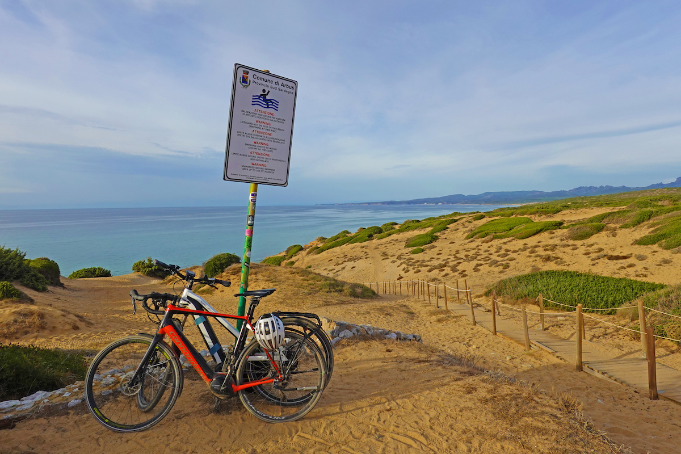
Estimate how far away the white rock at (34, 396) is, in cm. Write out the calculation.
Edges: (21, 400), (50, 392)
Actual size ≈ 32.3 cm
Apparent size = √((50 - 21)² + (400 - 392)²) = 30 px
Focal length ≈ 340 px
Distance = focal length × actual size / apparent size = 340 × 32.3 / 30 = 366.1 cm
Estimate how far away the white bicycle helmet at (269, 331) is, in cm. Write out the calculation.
Edges: (272, 313), (272, 350)
Actual size ≈ 32.2 cm
Apparent size = 350 - 313 = 37 px
Distance = focal length × actual size / apparent size = 340 × 32.2 / 37 = 295.9 cm
